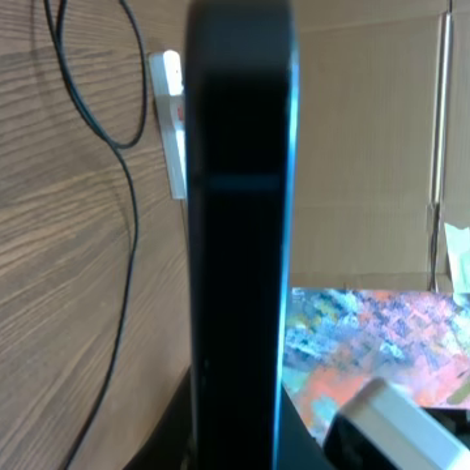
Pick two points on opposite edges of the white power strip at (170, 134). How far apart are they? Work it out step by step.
True span ≈ 20.1 cm
Opposite edges: (164, 53), (176, 199)
Span in pixels = √((176 - 164)² + (199 - 53)²) = 146 px
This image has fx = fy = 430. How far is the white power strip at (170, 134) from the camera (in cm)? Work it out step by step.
Depth = focal length · true span / span in pixels = 430 · 20.1 / 146 = 59.2 cm
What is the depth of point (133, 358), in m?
0.520
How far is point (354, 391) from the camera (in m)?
1.183
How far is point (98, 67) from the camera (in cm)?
45.2
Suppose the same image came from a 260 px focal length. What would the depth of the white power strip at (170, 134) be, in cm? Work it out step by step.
Depth = focal length · true span / span in pixels = 260 · 20.1 / 146 = 35.8 cm
